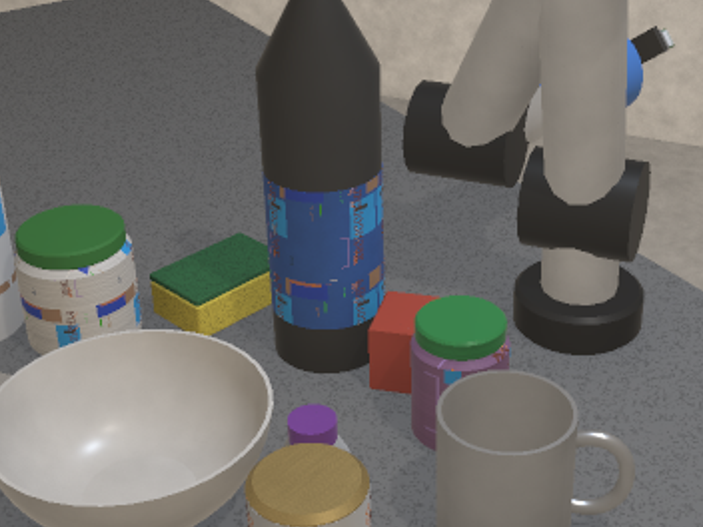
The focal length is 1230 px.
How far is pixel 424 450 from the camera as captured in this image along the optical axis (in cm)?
86.3

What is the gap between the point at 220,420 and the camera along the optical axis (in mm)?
859

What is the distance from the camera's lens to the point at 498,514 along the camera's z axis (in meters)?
0.735

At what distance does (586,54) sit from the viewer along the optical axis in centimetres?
80.9

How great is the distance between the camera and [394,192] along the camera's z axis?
1209 millimetres

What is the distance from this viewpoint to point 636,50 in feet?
3.538

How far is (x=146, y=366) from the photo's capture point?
88.0 cm

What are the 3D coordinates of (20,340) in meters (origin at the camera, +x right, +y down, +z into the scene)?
(-0.265, 0.062, 1.001)

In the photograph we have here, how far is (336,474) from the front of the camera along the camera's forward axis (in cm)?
65.6

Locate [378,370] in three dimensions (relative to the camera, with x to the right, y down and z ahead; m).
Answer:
(0.020, 0.079, 0.915)

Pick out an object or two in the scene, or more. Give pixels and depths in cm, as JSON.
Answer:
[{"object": "bottle", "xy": [322, 174], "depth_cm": 86.2}, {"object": "bowl", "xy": [126, 434], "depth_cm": 87.2}, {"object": "sponge", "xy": [214, 286], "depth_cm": 99.0}]
